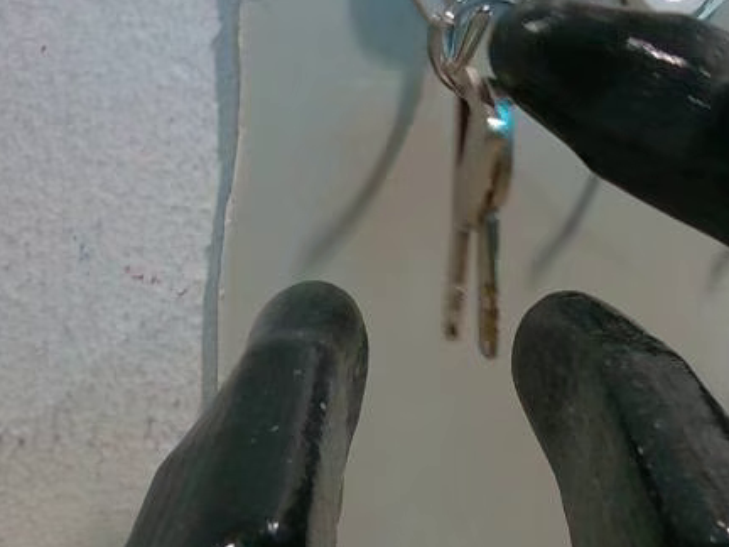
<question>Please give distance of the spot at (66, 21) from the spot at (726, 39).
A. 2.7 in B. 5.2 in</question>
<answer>B</answer>
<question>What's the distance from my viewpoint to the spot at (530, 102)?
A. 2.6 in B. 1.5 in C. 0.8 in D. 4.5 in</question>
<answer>D</answer>
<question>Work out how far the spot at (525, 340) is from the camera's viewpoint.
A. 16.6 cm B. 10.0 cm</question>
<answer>B</answer>
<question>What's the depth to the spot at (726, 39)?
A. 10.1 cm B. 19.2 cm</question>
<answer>A</answer>
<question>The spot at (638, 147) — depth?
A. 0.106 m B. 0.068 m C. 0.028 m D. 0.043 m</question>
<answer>A</answer>
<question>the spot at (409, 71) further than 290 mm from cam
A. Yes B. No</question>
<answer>B</answer>
